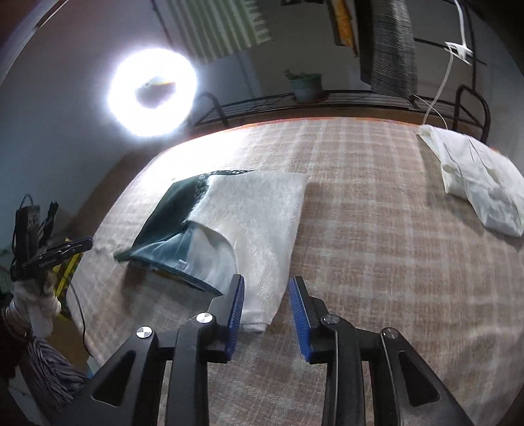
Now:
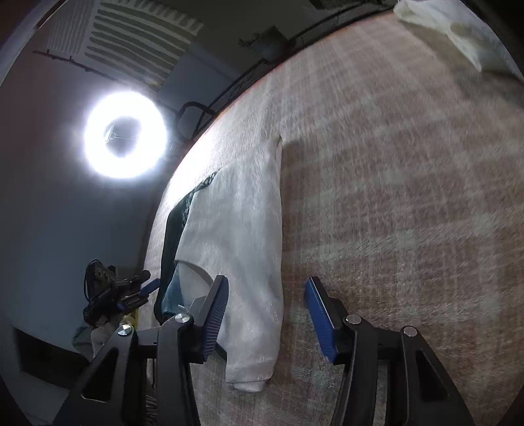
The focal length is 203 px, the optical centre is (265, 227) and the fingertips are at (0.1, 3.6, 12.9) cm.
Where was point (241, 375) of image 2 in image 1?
[252, 318]
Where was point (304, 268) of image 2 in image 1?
[309, 257]
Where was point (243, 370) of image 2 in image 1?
[253, 315]
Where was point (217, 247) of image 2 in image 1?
[238, 225]
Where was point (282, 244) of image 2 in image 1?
[295, 241]
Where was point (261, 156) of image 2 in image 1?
[294, 184]
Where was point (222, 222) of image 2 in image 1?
[246, 210]
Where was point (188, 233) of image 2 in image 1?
[208, 204]
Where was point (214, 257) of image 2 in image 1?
[233, 230]
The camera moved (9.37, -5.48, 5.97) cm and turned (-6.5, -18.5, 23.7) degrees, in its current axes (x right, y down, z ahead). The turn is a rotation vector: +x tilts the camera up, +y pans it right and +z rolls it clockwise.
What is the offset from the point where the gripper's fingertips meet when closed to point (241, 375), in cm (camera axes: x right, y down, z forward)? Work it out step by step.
Match in image 1: (252, 318)
Lens distortion: significant, but it mostly cancels in the depth
Without the rotation = (252, 318) rotated by (6.5, 18.5, -23.7) degrees = (350, 280)
Disparity in x = 350 - 241 = 109 px
Pixels from centre = 350 - 265 = 85 px
Depth = (focal length * move right - pixels from centre * move ahead) / disparity = (203 * 9.37 - 85 * 5.97) / 109 = (1902.11 - 507.45) / 109 = 1394.66 / 109 = 12.8 cm
Right of the camera ≈ -1.8 cm
Down from the camera ≈ 11.6 cm
From the fingertips = (right, down, depth) - fingertips = (-1.8, 11.6, 12.8) - (0.1, 3.6, 12.9) = (-1.9, 8.0, -0.1) cm
Is that point where the fingertips would close? no
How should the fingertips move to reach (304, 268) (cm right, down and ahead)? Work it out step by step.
Match in image 1: (309, 257)
Lens distortion: small
Without the rotation = (309, 257) rotated by (6.5, 18.5, -23.7) degrees = (388, 199)
Disparity in x = 388 - 304 = 84 px
Pixels from centre = 388 - 265 = 123 px
Depth = (focal length * move right - pixels from centre * move ahead) / disparity = (203 * 9.37 - 123 * 5.97) / 84 = (1902.11 - 734.31) / 84 = 1167.8 / 84 = 13.9 cm
Right of the camera = (x - centre x) * depth / focal length = (304 - 265) * 13.9 / 203 = 2.7 cm
Down from the camera = (y - centre y) * depth / focal length = (268 - 227) * 13.9 / 203 = 2.8 cm
From the fingertips = (right, down, depth) - fingertips = (2.7, 2.8, 13.9) - (0.1, 3.6, 12.9) = (2.6, -0.8, 1.0) cm
Is that point where the fingertips would close? maybe
